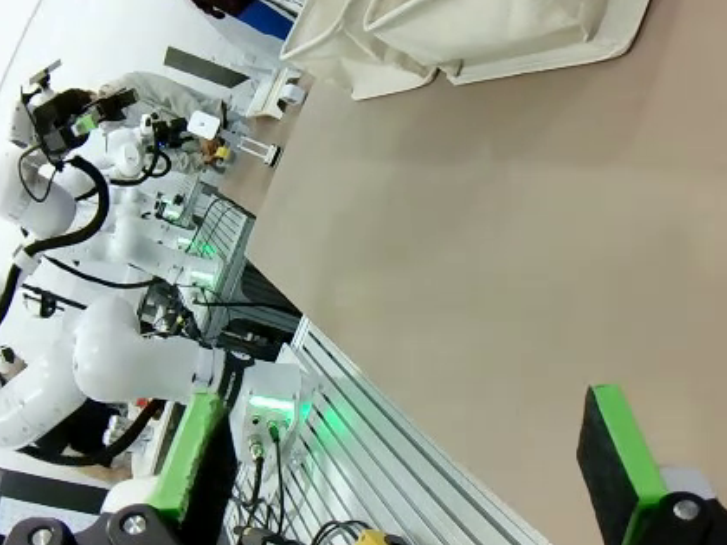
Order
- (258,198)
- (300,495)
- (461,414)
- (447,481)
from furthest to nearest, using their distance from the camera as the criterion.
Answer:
(258,198) → (300,495) → (447,481) → (461,414)

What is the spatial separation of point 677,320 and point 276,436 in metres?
0.836

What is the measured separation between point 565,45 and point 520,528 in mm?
433

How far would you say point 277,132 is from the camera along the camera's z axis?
2.047 metres

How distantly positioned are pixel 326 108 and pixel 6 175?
1.884ft

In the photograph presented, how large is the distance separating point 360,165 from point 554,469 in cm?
55.9

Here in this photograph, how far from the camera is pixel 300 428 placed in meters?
1.046

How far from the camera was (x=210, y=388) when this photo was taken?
1.010 metres

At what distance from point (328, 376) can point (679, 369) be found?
30.43 inches

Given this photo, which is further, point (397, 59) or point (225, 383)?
point (225, 383)

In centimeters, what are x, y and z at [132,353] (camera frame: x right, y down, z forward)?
(-35.6, 12.5, 91.7)

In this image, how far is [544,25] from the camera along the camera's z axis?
412mm

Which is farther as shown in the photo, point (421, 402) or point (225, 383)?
point (225, 383)

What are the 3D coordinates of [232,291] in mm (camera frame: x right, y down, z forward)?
(-430, 64, 2035)

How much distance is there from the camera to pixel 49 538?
3.58 inches

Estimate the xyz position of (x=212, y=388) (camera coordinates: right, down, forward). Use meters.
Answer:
(-0.252, 0.192, 1.012)

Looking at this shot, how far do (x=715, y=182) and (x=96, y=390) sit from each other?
0.865 metres

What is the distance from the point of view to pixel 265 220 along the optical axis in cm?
117.3

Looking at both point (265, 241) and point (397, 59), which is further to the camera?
point (265, 241)

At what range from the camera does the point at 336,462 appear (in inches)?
35.50

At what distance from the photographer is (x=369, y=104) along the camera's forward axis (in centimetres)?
90.0

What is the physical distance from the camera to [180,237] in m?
2.825

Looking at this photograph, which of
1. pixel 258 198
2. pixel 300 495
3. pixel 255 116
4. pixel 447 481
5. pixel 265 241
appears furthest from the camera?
pixel 255 116
